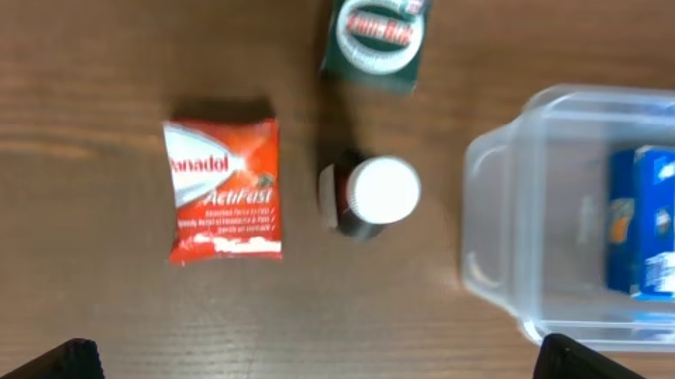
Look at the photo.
**Question:** find the forward offset of the dark bottle from the fingertips along the tool axis
In m, please.
**Answer:** 0.113

**Question:** Test item: indicate whether the container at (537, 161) is located left or right of the gripper.
**Answer:** right

**Question:** fingertips to the green Zam-Buk box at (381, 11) under 0.39 m? Answer yes or no.
**Answer:** Yes.

**Question:** What's the remaining forward stroke to the container? In m, please.
**Answer:** 0.140

**Question:** Relative to my fingertips, how far to the side is the dark bottle? In m, please. Positive means left.
**Answer:** -0.027

